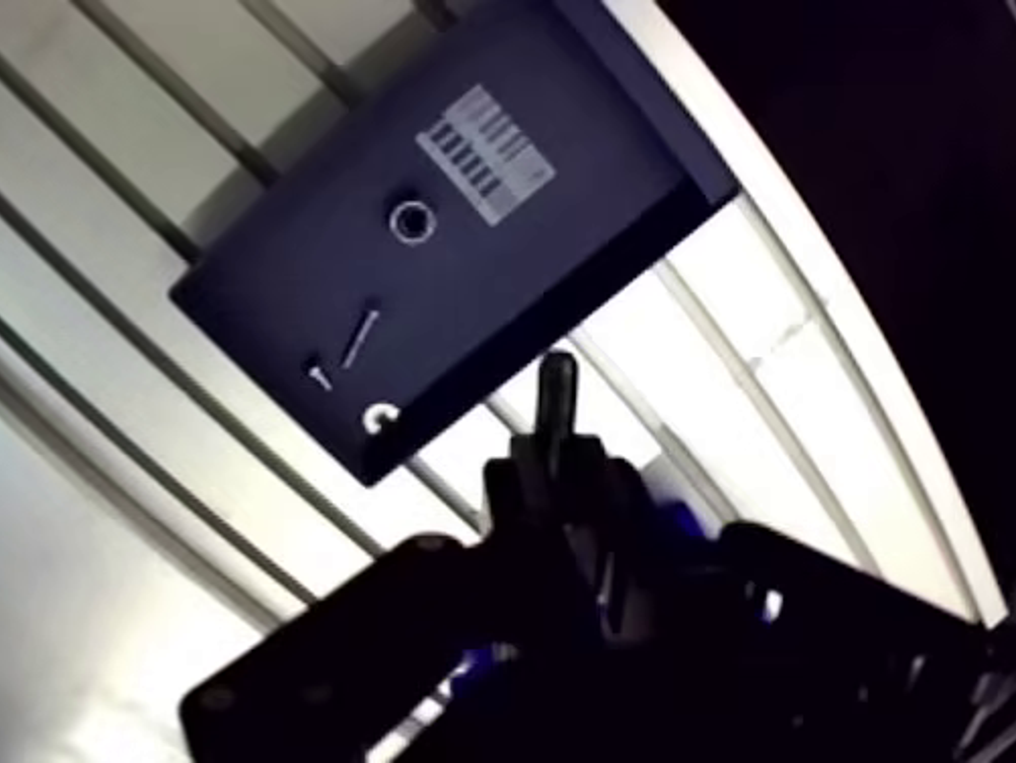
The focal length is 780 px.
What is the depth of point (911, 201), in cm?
112.1
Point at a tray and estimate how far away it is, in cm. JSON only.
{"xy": [576, 191], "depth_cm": 31.7}
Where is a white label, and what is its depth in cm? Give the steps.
Location: (491, 149)
Endpoints: (447, 110), (525, 200)
Size in pixels = sqrt((525 - 447)^2 + (200 - 110)^2) = 119 px
Real size ≈ 5.0 cm
Depth = focal length * real size / size in pixels = 780 * 5.0 / 119 = 32.8 cm
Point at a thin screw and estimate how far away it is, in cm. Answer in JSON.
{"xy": [355, 339], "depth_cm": 34.0}
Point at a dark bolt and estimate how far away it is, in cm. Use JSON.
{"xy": [556, 396], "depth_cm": 17.4}
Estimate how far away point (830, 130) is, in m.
1.08
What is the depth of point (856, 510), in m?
0.39
